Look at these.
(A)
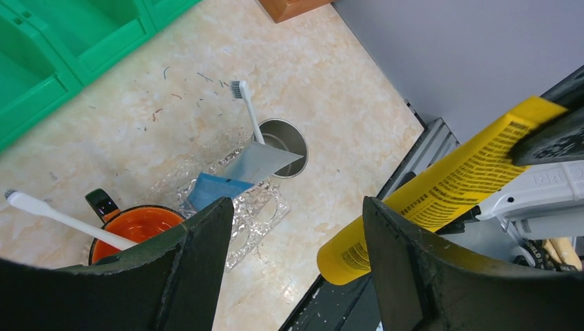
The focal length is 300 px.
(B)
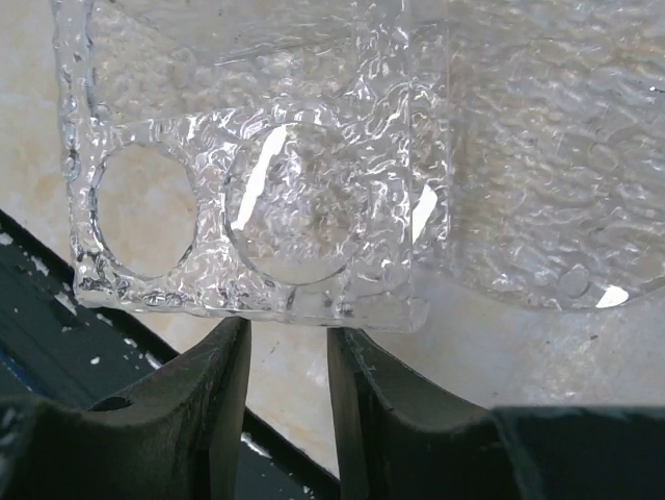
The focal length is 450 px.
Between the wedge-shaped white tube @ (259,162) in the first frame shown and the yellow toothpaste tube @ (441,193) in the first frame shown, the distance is 17.4 cm.
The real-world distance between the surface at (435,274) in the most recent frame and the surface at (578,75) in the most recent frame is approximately 8.5 cm.
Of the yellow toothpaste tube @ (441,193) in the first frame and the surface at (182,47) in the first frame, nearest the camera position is the yellow toothpaste tube @ (441,193) in the first frame.
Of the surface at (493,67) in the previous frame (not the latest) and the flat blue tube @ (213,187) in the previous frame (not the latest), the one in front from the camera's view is the flat blue tube @ (213,187) in the previous frame (not the latest).
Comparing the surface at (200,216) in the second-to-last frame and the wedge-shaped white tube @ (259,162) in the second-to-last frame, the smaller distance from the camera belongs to the surface at (200,216) in the second-to-last frame.
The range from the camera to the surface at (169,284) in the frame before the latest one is 7.5 cm.
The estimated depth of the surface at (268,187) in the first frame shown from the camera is 41.3 cm.
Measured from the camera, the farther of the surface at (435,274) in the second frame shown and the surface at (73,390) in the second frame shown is the surface at (73,390) in the second frame shown.
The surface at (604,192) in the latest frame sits 16.0 cm from the camera.
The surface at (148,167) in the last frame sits 21.8 cm from the camera.
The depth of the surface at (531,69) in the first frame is 57.1 cm.
